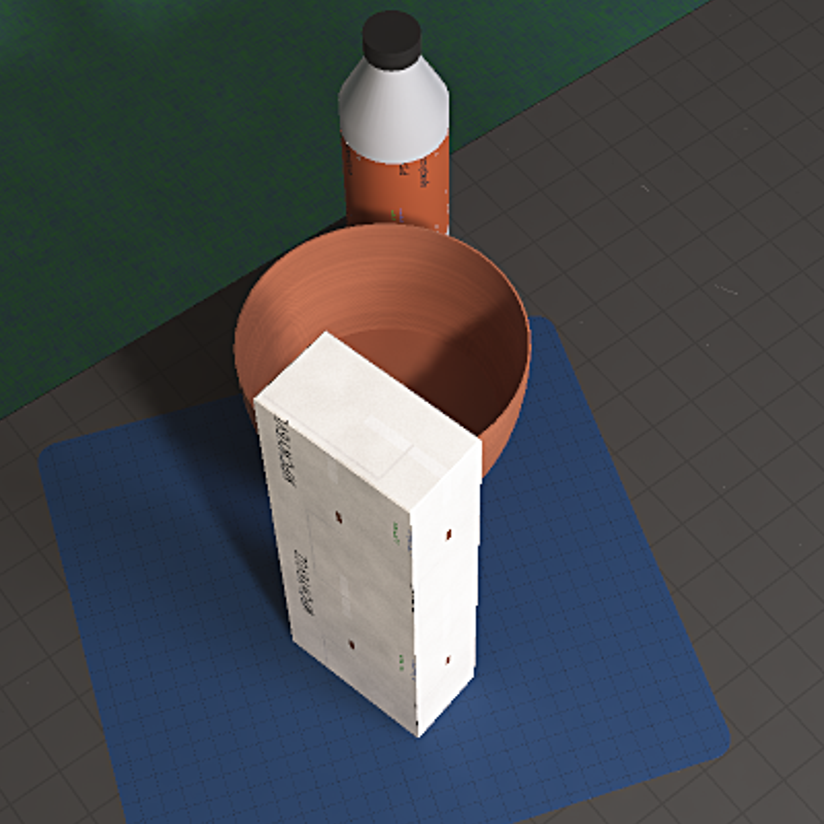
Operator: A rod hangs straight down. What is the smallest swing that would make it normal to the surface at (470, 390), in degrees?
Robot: 0
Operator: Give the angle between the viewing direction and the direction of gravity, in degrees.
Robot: 32
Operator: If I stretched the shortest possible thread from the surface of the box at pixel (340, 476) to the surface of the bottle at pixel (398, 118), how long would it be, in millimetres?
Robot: 199
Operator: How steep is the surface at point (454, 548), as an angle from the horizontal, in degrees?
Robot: 90
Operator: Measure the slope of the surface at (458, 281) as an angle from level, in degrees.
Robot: 83
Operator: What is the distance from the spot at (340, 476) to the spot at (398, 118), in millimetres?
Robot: 283
